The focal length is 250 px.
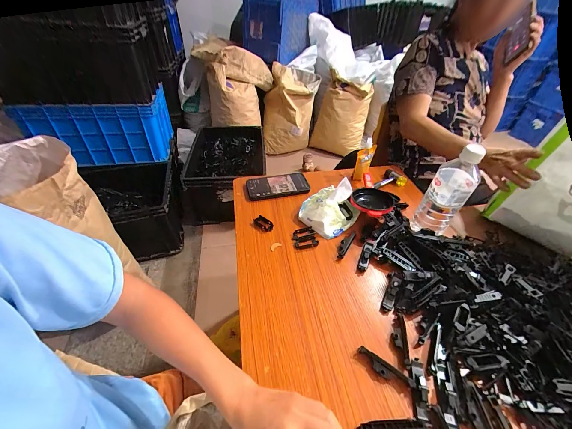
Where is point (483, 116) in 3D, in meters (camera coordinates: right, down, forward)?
(0.669, -0.332, 0.849)

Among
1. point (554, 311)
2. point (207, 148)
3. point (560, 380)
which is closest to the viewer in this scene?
point (560, 380)

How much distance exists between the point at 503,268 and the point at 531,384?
0.183 m

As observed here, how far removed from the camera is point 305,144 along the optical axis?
216.2 cm

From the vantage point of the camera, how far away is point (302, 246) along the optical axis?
52.7 centimetres

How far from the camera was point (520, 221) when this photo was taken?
0.523 metres

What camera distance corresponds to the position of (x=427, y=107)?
2.390 ft

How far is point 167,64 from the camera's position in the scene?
207.0 centimetres

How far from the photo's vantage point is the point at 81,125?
4.151ft

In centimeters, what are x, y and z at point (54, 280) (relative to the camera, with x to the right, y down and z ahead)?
(-21.3, 6.0, 23.0)

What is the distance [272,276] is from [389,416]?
0.855 feet

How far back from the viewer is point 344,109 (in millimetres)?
1827

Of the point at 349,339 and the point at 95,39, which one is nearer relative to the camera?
the point at 349,339

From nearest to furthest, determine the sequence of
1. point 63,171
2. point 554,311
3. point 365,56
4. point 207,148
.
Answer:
point 554,311 → point 63,171 → point 207,148 → point 365,56

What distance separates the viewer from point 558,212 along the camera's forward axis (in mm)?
479

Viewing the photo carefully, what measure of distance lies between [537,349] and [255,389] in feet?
1.308

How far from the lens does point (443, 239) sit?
20.36 inches

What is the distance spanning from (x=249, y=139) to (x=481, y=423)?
1687 millimetres

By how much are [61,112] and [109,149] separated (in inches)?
9.59

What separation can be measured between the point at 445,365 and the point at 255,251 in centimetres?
36.2

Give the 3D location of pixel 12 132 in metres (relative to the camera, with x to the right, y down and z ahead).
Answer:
(-1.547, -0.464, 1.416)

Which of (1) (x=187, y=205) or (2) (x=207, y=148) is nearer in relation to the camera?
(1) (x=187, y=205)

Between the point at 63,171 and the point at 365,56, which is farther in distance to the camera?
the point at 365,56
